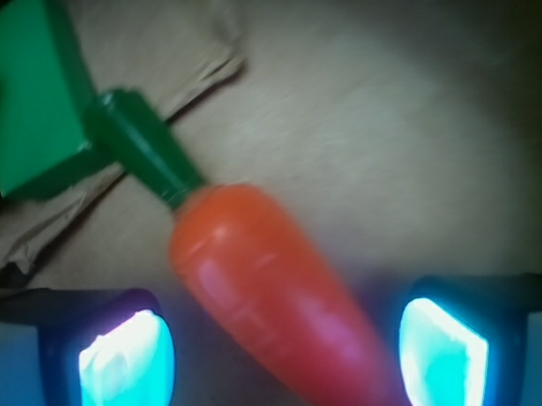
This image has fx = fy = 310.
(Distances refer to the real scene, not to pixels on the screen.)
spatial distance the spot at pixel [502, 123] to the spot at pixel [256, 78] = 7.1 centimeters
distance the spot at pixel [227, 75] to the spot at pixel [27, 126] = 5.4 centimeters
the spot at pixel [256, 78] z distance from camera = 8.7 centimeters
